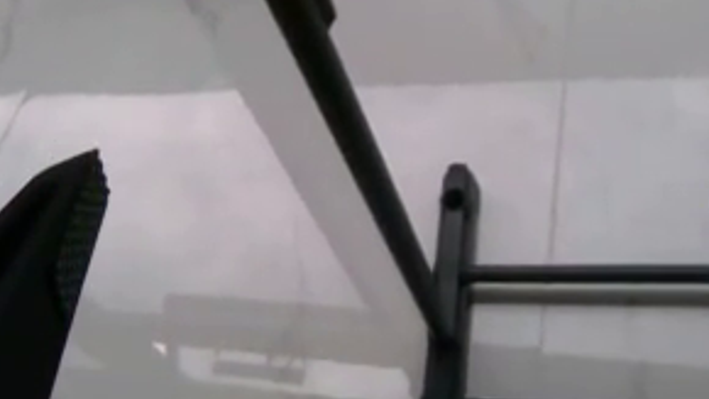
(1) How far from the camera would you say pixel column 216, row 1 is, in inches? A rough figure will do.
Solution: ~46 in
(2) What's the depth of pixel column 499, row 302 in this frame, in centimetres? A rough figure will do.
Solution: ~80 cm
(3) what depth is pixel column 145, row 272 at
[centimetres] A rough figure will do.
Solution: ~92 cm
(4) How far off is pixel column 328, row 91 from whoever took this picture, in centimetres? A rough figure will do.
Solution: ~47 cm
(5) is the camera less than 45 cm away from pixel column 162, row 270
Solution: no
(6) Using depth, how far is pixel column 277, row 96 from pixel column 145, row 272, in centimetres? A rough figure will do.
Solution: ~28 cm
